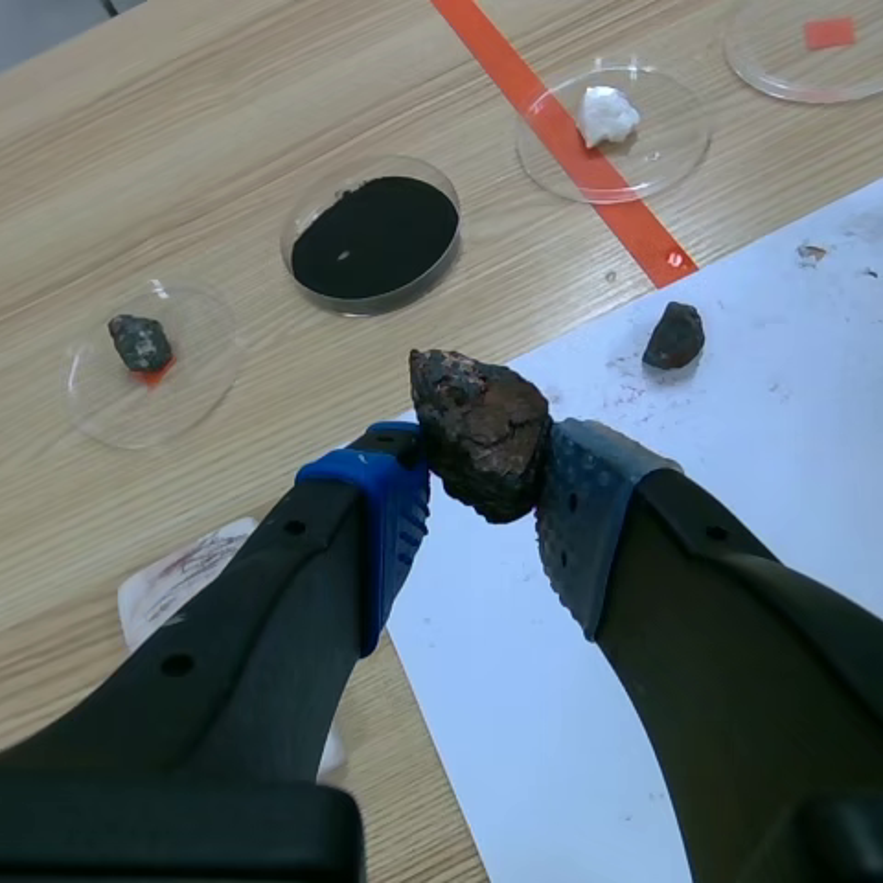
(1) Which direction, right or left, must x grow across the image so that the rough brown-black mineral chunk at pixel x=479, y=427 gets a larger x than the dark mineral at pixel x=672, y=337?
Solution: Left.
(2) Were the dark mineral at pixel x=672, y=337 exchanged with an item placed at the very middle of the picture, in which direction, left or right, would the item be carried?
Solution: Right.
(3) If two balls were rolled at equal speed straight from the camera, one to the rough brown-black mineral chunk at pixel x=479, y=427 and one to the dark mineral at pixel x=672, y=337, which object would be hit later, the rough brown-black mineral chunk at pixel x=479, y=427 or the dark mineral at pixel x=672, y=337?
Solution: The dark mineral.
